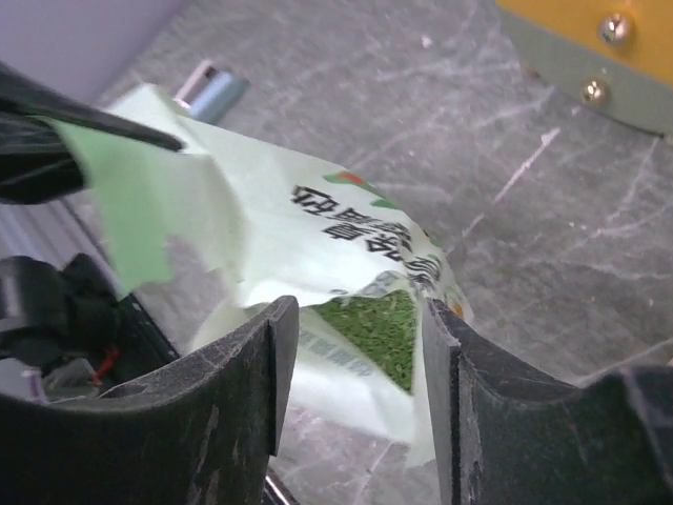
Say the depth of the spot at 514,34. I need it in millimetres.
Approximately 395 millimetres.

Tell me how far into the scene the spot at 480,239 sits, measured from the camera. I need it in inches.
I'd estimate 16.8 inches.

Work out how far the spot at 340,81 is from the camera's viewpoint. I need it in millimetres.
The depth is 525 millimetres.

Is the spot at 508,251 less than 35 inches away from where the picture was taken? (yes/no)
Yes.

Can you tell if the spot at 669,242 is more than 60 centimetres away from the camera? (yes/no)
No.

